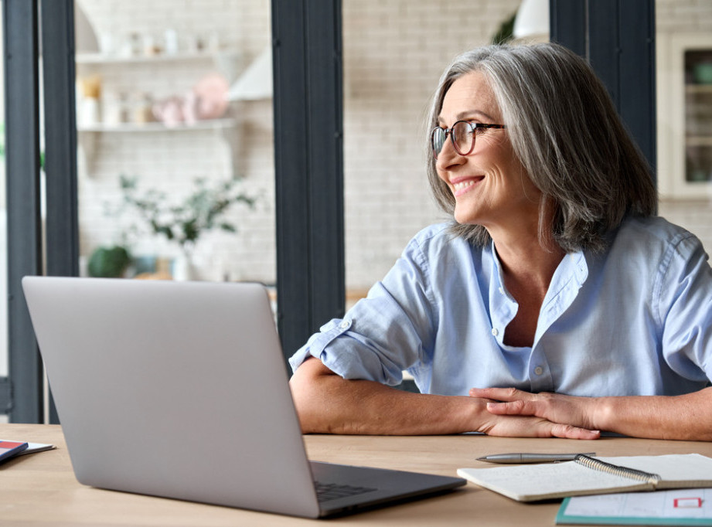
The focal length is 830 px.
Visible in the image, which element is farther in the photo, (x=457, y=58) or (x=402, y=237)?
(x=402, y=237)

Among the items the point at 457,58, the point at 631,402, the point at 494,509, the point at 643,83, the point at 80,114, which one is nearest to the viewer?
the point at 494,509

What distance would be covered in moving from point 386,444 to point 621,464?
0.38 m

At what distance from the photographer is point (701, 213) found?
12.0ft

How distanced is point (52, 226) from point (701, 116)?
404 centimetres

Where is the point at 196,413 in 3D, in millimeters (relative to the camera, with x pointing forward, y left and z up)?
(882, 169, -159)

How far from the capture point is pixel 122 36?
244 inches

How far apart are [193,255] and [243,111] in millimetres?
1130

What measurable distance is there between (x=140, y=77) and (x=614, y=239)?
205 inches

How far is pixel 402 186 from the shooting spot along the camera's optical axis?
5938 millimetres

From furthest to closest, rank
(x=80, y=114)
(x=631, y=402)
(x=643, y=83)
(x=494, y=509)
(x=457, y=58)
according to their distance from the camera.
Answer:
(x=80, y=114) → (x=643, y=83) → (x=457, y=58) → (x=631, y=402) → (x=494, y=509)

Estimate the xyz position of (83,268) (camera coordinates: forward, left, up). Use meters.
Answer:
(5.47, 1.80, -0.03)

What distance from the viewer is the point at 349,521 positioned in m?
0.85

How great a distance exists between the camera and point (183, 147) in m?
6.20

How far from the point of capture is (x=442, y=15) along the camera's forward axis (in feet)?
19.3

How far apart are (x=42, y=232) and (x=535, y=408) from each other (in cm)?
185

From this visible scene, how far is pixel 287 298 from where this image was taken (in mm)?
2514

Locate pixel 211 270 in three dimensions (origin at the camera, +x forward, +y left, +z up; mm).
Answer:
(5953, 1038, -47)

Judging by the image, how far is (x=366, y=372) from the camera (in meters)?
1.56

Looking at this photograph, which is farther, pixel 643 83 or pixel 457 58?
pixel 643 83

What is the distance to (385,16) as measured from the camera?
5930mm

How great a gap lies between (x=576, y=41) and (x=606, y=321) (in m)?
1.05

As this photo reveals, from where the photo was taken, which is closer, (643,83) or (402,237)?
(643,83)
